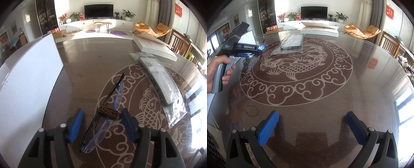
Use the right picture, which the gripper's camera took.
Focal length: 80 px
> How much extra distance from the camera does pixel (294, 28) have compared with pixel (335, 141)?
211.1 cm.
> Tell me the distance from the viewpoint to pixel (279, 145).
8.6 cm.
> Farther one, pixel (328, 88) or pixel (349, 152)?
Pixel (328, 88).
> Which of pixel (346, 99) and pixel (309, 157) is the camera farther from?
Pixel (346, 99).
> Distance from pixel (279, 145) to pixel (335, 141)?
7.9 cm.
